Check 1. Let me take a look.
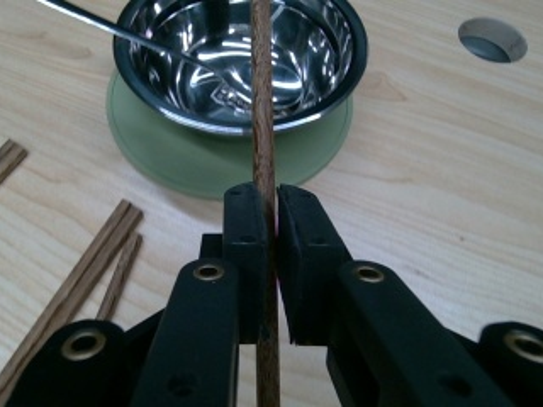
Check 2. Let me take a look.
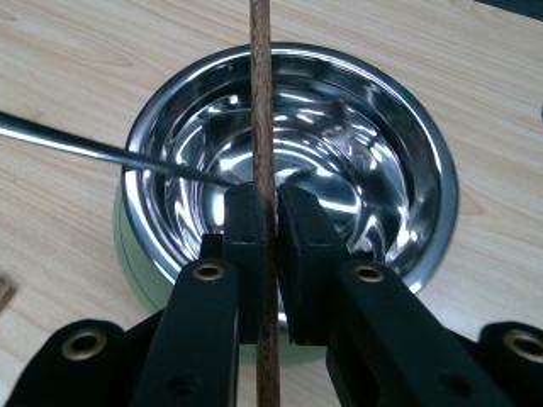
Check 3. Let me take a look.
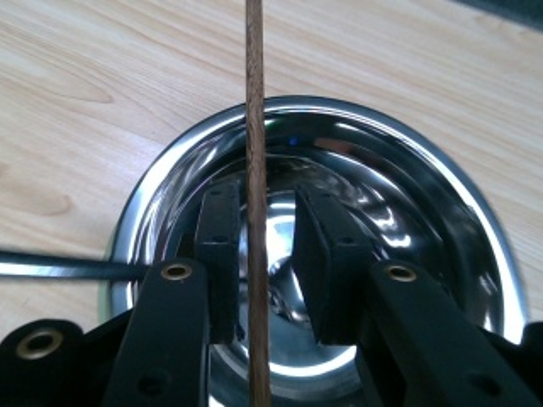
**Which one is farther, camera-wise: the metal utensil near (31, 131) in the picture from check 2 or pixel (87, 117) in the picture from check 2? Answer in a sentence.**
Pixel (87, 117) in the picture from check 2 is further away.

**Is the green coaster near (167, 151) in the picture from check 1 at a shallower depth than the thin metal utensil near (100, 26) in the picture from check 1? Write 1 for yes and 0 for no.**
0

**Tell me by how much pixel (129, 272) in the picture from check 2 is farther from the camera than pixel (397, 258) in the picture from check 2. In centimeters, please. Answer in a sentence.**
Pixel (129, 272) in the picture from check 2 is 3 centimetres farther back.

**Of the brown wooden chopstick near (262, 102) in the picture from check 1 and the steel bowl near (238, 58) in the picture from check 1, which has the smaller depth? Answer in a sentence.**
That's the brown wooden chopstick.

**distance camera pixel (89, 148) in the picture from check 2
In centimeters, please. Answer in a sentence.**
Pixel (89, 148) in the picture from check 2 sits about 14 centimetres away.

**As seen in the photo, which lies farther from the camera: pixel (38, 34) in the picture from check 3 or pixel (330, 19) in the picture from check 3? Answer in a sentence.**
Pixel (330, 19) in the picture from check 3 is further away.

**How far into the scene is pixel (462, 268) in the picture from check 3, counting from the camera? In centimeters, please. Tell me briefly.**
15 centimetres from the camera.

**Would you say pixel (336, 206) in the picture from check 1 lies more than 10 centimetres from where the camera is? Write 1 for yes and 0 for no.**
1

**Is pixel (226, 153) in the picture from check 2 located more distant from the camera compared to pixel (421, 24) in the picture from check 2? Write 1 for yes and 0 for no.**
0

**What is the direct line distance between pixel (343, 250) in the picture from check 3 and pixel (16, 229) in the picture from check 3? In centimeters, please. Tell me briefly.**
About 17 centimetres, straight-line.

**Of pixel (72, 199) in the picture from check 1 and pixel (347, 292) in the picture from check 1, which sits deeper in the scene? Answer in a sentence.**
I'd go with pixel (72, 199) in the picture from check 1.

